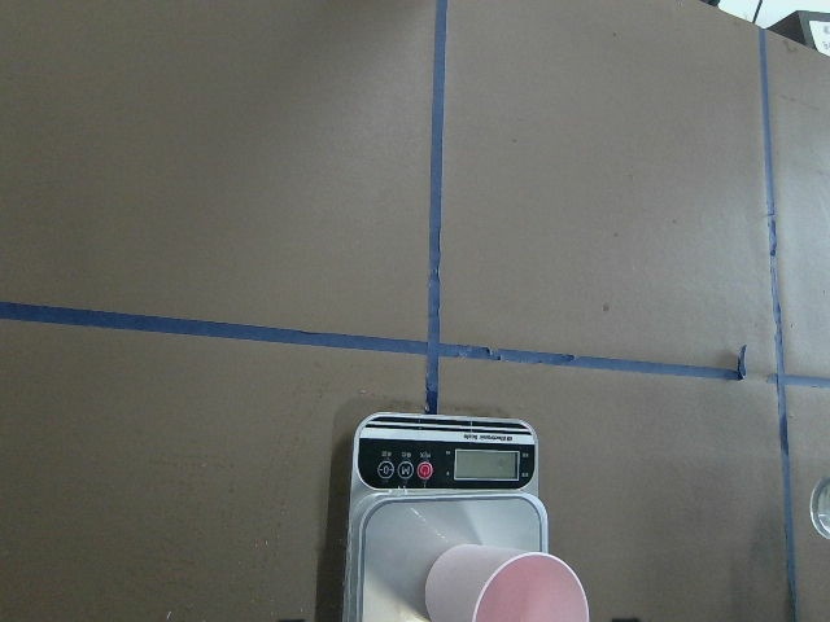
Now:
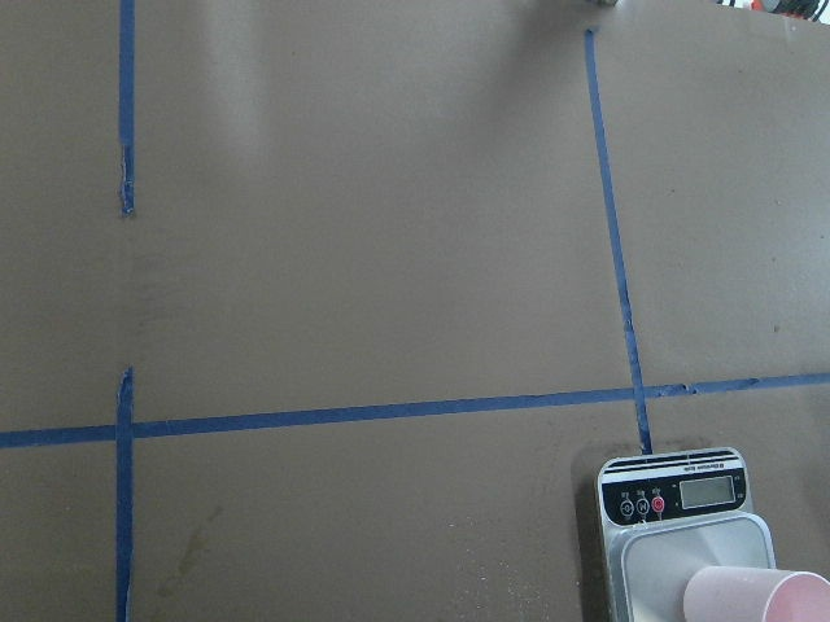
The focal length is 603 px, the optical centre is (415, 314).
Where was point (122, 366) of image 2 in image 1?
out of view
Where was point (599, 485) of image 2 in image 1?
[357, 439]
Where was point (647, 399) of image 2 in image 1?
[442, 357]
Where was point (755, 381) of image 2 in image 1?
[571, 358]
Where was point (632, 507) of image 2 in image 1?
[392, 469]
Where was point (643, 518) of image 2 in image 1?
[404, 484]
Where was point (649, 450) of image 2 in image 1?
[433, 412]
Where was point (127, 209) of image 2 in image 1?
out of view
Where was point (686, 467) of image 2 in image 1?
[467, 434]
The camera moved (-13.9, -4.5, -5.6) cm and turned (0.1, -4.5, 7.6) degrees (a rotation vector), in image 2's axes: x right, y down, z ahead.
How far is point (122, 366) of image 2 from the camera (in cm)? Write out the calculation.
Same point in image 1: out of view, so can't triangulate
Depth by eye ≈ 39.9 cm
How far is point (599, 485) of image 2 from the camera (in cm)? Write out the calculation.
Same point in image 1: (357, 439)
Lens distortion: small
Without the rotation = (357, 439) rotated by (-0.1, 4.5, -7.6) degrees = (421, 443)
Shift in x = 421 - 599 = -178 px
Pixels from centre = 421 - 415 = 6 px
Depth = (focal length · move right - pixels from centre · move ahead) / shift = (603 · (-13.9) - 6 · (-5.6)) / (-178) = (-8381.7 - (-33.6)) / (-178) = -8348.1 / (-178) = 46.9 cm
